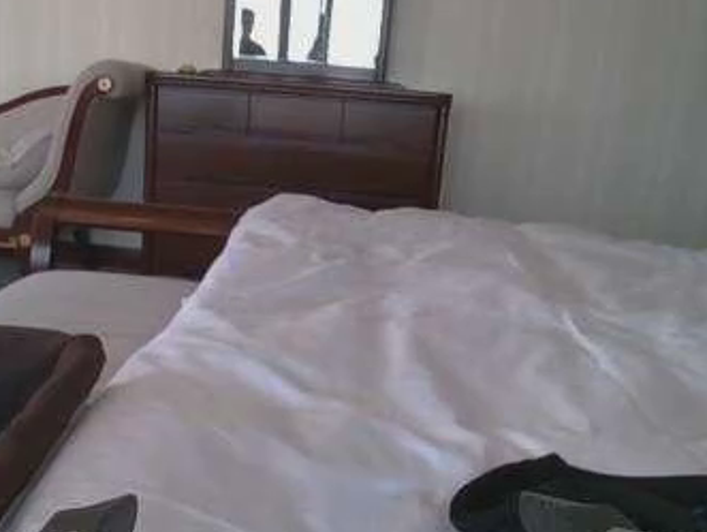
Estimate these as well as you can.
What's the camera's distance to point (669, 159)?
3692 mm.

Depth of point (351, 120) from the viewer?
3182 mm.

Point (18, 133) is how far from the camera?
3416 mm.

How far off is point (620, 419) from whoever took this picture?
705 mm.

Distance, point (669, 159) to point (33, 347)?
3476 mm.

how far between point (620, 419) and point (456, 426)
149 mm.

